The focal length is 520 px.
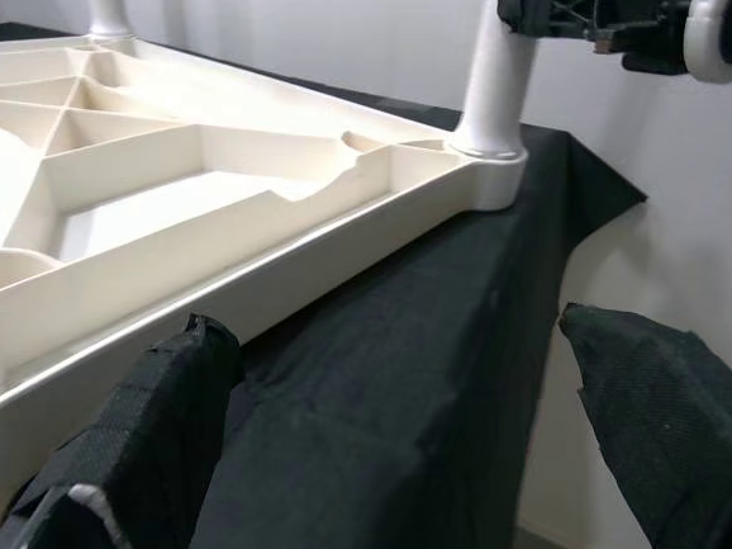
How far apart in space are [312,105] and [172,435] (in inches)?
15.88

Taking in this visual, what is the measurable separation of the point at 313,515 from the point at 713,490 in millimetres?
121

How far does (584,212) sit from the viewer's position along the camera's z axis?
54.6 cm

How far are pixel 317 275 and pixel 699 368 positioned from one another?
0.619ft

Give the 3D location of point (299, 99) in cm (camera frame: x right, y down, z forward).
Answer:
(-5.7, -15.1, 44.9)

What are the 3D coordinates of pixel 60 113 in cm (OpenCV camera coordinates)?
(-22.7, -12.0, 38.5)

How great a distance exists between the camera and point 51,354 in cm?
18.9

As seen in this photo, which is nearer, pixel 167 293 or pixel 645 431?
pixel 645 431

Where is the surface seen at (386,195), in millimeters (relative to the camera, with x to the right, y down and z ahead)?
(15, -53, 352)

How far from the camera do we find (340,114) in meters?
0.423

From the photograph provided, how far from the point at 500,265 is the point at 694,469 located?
23.8 cm

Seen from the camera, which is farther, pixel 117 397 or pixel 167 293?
pixel 167 293

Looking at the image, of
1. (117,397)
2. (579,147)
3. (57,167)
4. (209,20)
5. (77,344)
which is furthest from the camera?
(209,20)

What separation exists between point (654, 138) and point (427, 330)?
0.409 metres

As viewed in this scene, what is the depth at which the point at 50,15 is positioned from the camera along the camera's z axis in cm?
83.3

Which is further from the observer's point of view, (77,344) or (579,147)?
(579,147)

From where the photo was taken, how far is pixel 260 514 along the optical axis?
0.516 ft

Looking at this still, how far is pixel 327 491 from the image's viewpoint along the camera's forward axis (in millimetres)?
166

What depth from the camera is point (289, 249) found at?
22.4 cm

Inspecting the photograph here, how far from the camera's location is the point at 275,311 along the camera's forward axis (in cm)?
23.0

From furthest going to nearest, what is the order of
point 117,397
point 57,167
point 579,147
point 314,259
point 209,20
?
1. point 209,20
2. point 579,147
3. point 57,167
4. point 314,259
5. point 117,397

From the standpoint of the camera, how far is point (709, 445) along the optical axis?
0.066m

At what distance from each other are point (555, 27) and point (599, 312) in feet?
0.788
